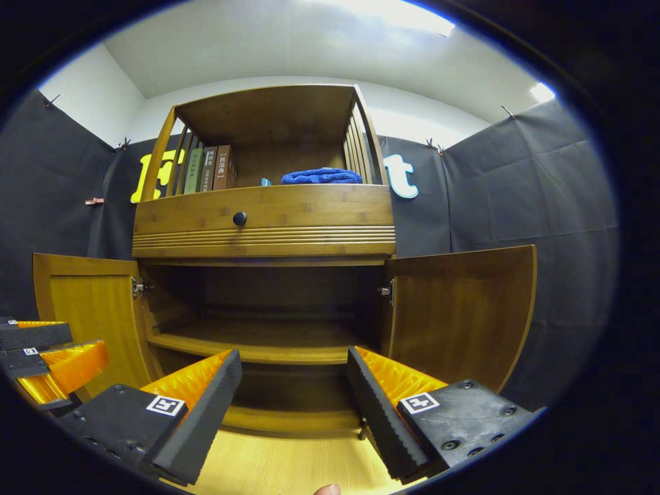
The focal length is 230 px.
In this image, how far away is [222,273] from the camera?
27.56 inches

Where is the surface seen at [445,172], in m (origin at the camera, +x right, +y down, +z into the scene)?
(0.731, -0.511, 1.158)

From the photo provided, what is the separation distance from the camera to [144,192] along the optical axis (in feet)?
1.210

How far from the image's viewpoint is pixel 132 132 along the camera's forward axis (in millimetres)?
712

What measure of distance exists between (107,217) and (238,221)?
0.895m

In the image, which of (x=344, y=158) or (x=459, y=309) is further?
(x=344, y=158)

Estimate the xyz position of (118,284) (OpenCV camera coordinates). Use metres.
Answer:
(-0.407, 0.083, 0.277)

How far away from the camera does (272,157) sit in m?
0.792

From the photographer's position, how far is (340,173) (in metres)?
0.491

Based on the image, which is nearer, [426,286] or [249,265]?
[426,286]

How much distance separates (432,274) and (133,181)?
1.192m

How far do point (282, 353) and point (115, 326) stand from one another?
14.44 inches

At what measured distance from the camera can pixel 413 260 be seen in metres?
0.324

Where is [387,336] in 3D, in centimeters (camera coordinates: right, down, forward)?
(11.8, 19.3, 38.9)

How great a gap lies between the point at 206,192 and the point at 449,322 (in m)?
0.473

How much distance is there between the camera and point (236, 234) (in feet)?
1.207

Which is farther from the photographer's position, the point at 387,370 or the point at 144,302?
the point at 144,302

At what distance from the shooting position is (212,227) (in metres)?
0.364

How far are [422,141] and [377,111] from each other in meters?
0.361

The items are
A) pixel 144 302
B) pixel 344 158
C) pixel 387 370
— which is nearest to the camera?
pixel 387 370

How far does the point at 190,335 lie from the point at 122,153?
1.118 meters

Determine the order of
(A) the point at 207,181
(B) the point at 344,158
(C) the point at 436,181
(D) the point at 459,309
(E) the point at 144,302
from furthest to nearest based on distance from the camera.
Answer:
1. (C) the point at 436,181
2. (B) the point at 344,158
3. (A) the point at 207,181
4. (E) the point at 144,302
5. (D) the point at 459,309

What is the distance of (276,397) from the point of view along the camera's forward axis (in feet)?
1.813
